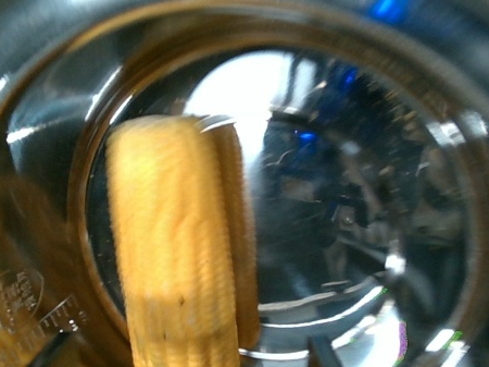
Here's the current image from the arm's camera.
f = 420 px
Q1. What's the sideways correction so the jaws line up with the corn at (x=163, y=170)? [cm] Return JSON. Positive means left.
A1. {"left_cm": 0.9}

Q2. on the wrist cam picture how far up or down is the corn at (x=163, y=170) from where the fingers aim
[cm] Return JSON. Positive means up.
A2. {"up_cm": 7.0}

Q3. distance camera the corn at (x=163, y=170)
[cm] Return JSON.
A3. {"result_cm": 13.5}

